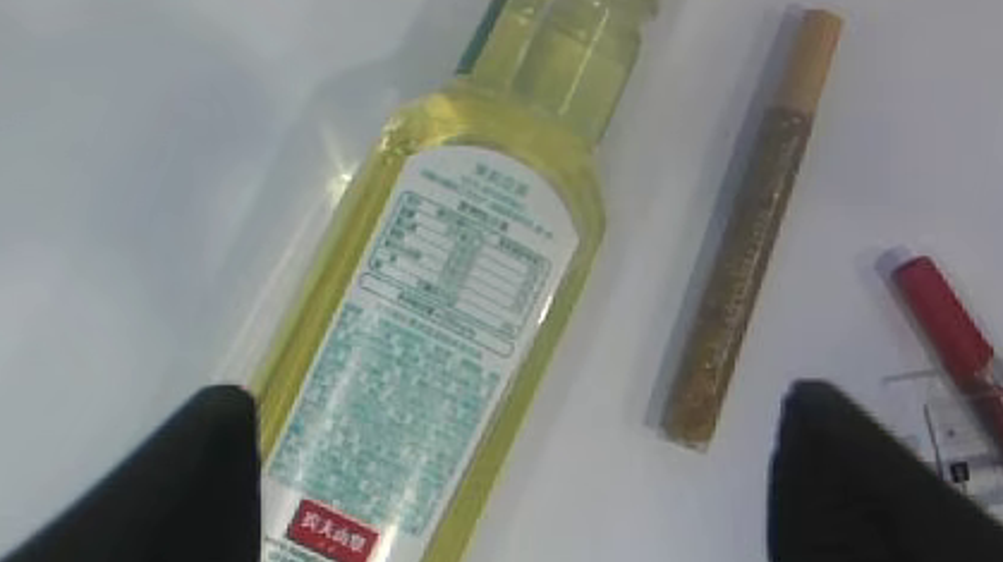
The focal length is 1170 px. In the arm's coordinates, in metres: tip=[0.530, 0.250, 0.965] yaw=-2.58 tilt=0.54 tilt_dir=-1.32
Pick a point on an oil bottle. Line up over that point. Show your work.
Oil bottle: at (451, 386)
Going straight down, the gripper lands at: (394, 389)
Offset right in the image ≈ 0.012 m
Offset up in the image ≈ 0.001 m
Image right, in the arm's axes = (cos(yaw), sin(yaw)) = (cos(-2.58), sin(-2.58)) = (-0.846, -0.533)
Image up, in the arm's axes = (-sin(yaw), cos(yaw)) = (0.533, -0.846)
Move = offset right * image right + offset up * image up = 0.012 * (-0.846, -0.533) + 0.001 * (0.533, -0.846) = (-0.010, -0.007) m
Goal = tip + move = (0.530, 0.250) + (-0.010, -0.007) = (0.520, 0.243) m
Distance to move = sqrt((-0.010)^2 + (-0.007)^2) = 0.012 m
Lined up before moving (within 0.02 m)? 0.012 < 0.02, so yes
